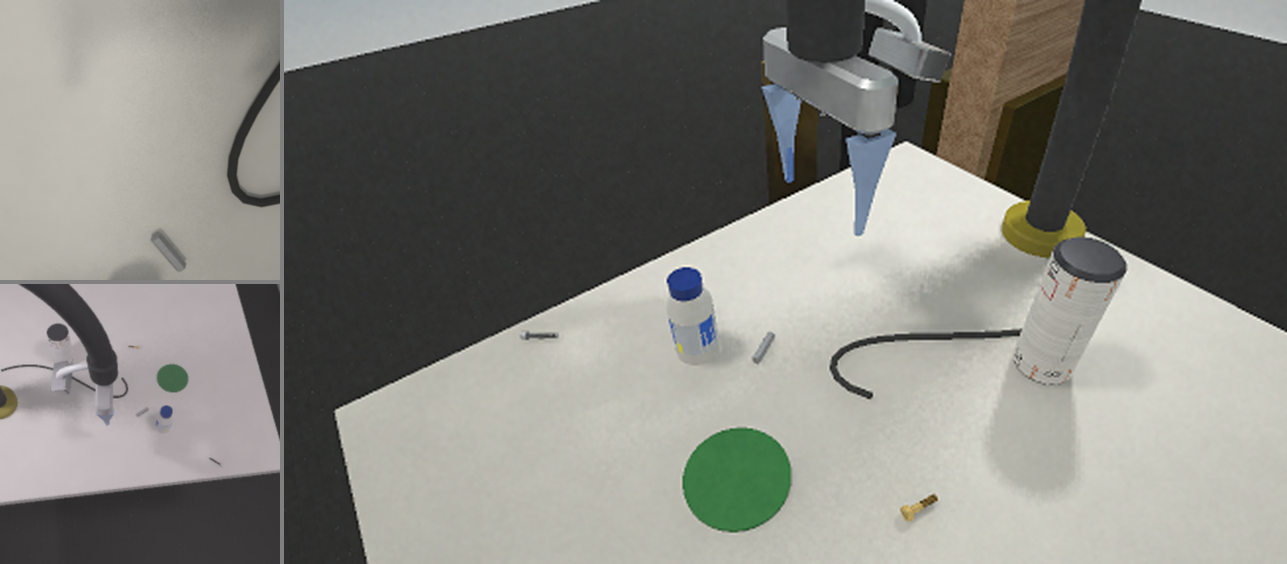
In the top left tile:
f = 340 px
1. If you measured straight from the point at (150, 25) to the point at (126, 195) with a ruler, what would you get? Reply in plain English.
The straight-line distance between the point at (150, 25) and the point at (126, 195) is 4.7 inches.
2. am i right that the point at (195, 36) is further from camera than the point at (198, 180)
no
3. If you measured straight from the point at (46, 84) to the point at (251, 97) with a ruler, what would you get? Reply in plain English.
The estimated distance from the point at (251, 97) to the point at (46, 84) is 5.4 inches.
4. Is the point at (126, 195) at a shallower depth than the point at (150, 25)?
no
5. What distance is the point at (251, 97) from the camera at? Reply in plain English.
The estimated depth of the point at (251, 97) from the camera is 9.1 inches.
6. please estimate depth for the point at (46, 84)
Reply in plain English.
The camera sees the point at (46, 84) at a depth of 8.7 inches.
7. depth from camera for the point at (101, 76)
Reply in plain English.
Judging by eye, the point at (101, 76) is 8.7 inches from the camera.
